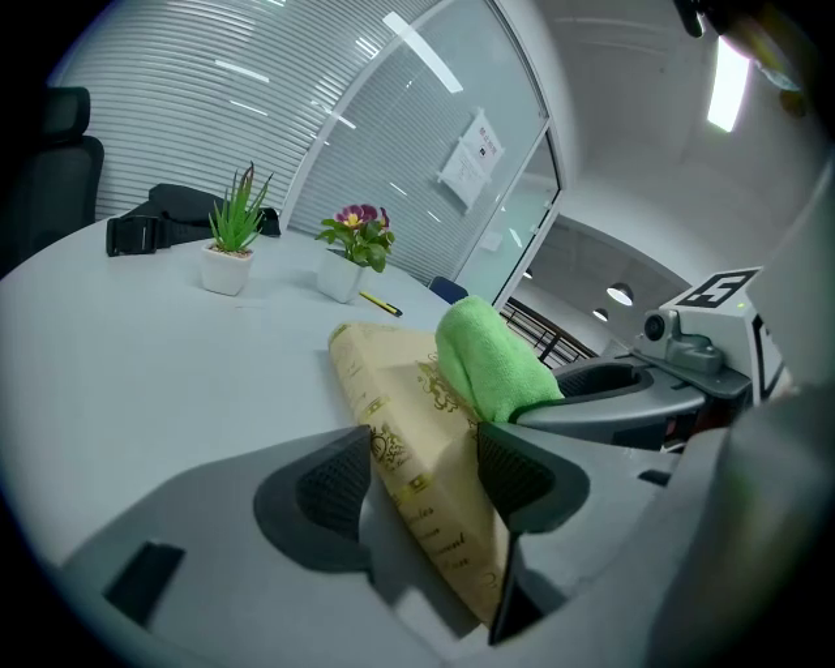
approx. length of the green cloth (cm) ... 6.6
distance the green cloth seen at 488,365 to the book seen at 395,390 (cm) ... 5.6
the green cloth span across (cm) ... 4.7
